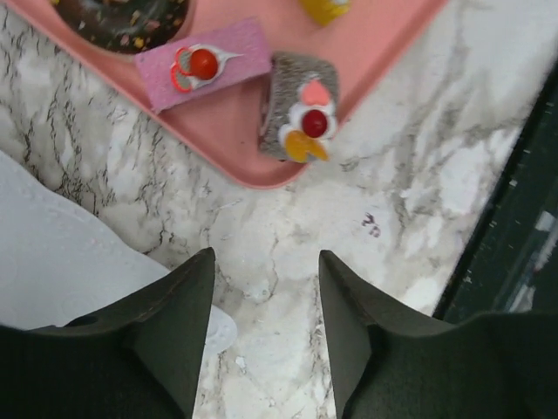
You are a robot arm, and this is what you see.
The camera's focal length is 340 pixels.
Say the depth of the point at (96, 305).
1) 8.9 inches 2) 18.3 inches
1
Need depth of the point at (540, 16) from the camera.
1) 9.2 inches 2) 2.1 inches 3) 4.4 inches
1
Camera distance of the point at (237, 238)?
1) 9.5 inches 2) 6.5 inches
1
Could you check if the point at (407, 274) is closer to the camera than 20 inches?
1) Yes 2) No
1
